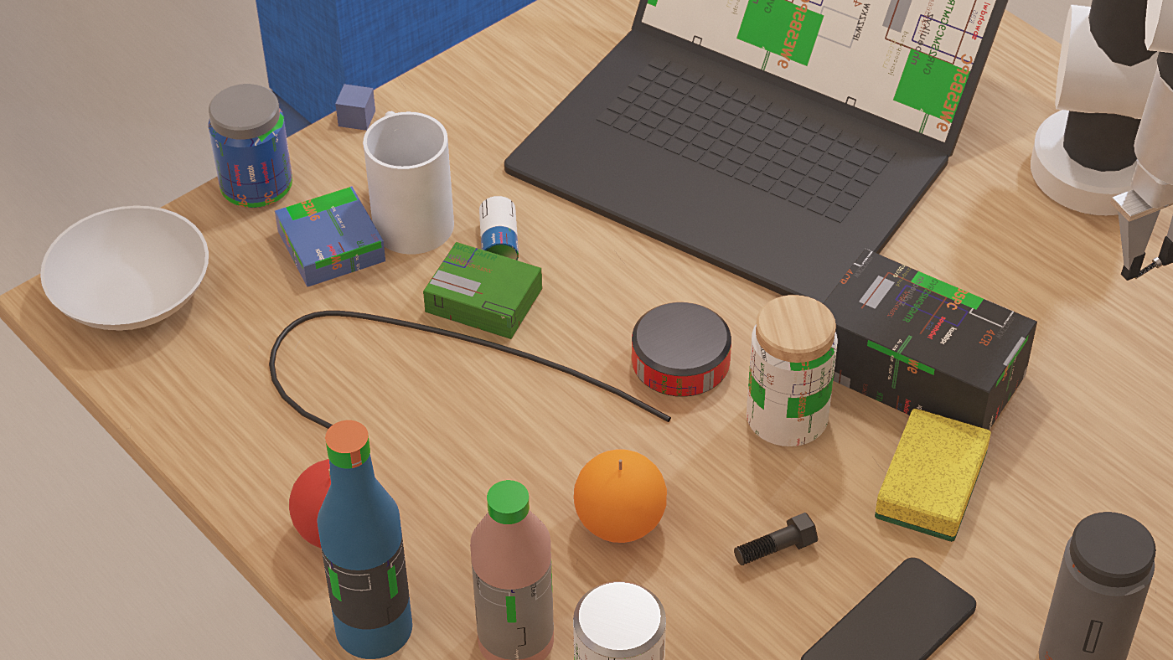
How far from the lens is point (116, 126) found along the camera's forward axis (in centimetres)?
312.7

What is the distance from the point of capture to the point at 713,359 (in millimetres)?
1789

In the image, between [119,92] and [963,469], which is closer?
[963,469]

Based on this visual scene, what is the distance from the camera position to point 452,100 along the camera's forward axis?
2.067m

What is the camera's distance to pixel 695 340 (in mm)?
1804

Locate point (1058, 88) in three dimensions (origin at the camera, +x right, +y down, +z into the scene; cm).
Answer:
(42.3, -21.7, 190.7)

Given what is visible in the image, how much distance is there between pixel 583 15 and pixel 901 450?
25.51 inches

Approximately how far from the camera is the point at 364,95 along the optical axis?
202.9 centimetres

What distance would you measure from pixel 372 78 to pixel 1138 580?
172.7 centimetres

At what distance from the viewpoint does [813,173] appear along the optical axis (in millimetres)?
1974

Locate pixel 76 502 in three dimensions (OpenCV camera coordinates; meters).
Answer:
(-0.636, 0.215, 2.654)

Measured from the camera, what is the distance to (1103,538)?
1.514 metres

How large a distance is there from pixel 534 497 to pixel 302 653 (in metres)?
0.853

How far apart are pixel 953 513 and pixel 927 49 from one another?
505 millimetres

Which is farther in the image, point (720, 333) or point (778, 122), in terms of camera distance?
point (778, 122)

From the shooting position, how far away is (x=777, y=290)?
1883 millimetres

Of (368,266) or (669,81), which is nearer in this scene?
(368,266)
